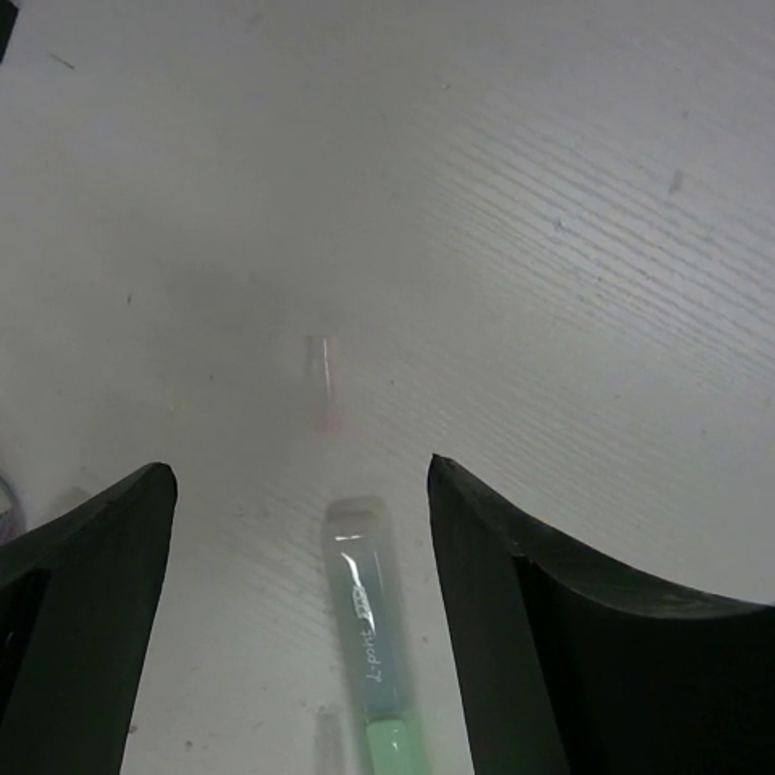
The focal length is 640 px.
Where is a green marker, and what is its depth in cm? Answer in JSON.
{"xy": [357, 536], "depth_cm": 22.9}
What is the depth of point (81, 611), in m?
0.092
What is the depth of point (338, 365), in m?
0.221
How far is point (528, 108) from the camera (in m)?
0.199
